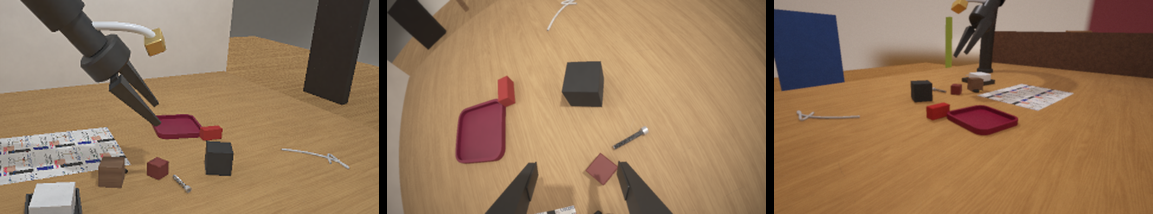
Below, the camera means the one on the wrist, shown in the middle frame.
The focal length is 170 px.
depth separation the cube located at 602,169 to the block located at 506,91:
90 mm
camera range to point 411,10:
1322 mm
point 623,52 depth:
310 mm
depth order point 589,194 vs the tray located at 481,133 - farther:
the tray located at 481,133
distance from camera to point 746,81:
224 mm
camera depth of the bolt located at 632,137:
240 mm
distance from camera to point 554,16:
393 mm
